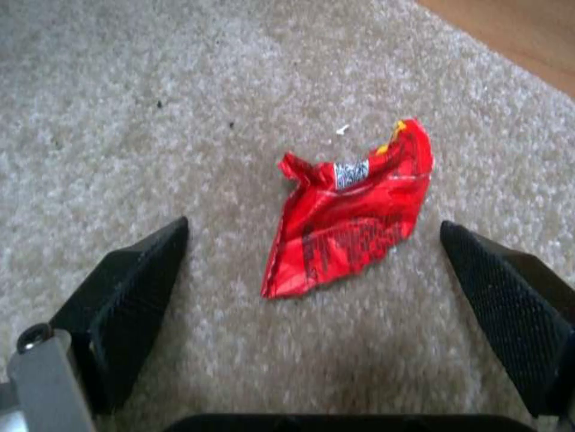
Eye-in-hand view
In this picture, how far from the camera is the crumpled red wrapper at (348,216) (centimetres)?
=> 11.1 centimetres
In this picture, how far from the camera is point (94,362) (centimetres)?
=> 6.7 centimetres
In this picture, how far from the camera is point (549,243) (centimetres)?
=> 12.1 centimetres
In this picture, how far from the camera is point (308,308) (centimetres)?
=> 10.4 centimetres
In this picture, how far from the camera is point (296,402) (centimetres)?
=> 9.1 centimetres
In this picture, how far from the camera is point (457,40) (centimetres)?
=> 18.4 centimetres
